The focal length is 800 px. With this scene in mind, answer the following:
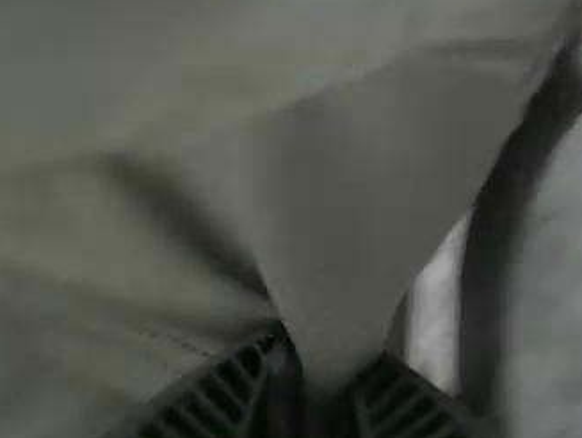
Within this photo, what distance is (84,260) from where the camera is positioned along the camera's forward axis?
189 millimetres

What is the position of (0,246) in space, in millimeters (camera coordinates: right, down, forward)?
(-66, 6, 191)

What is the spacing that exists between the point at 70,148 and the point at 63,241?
22 millimetres

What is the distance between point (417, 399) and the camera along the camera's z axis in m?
0.109

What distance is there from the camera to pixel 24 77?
0.200 meters

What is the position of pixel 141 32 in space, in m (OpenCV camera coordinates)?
(-0.037, -0.047, 0.205)

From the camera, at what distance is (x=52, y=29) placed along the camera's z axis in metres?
0.205

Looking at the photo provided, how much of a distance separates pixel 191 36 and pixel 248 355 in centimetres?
10.5

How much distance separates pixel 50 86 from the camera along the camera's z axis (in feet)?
0.655

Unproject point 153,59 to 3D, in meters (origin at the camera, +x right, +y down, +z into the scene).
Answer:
(-0.034, -0.039, 0.202)

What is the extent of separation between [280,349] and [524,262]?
0.120 metres

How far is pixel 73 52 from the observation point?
0.666 ft

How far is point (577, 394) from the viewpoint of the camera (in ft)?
0.724

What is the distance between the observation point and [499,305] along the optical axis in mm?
216

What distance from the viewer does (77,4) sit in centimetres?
20.7

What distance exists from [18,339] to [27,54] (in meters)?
0.068
